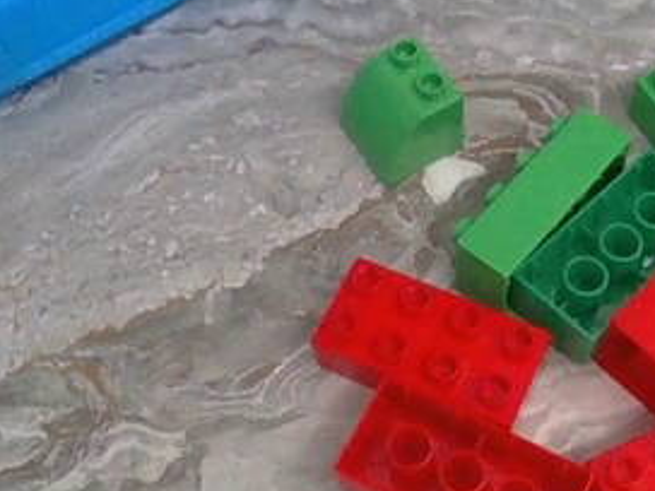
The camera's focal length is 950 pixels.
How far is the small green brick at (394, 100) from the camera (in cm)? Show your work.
True size ≈ 3.9 cm
Opposite edges: (368, 61), (434, 159)
Apparent size = sqrt((434 - 368)^2 + (159 - 61)^2) = 118 px
Distance from the camera = focal length * true size / apparent size = 950 * 3.9 / 118 = 31.4 cm
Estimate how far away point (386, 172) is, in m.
0.32
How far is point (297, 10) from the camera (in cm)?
36.4
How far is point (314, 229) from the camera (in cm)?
31.8
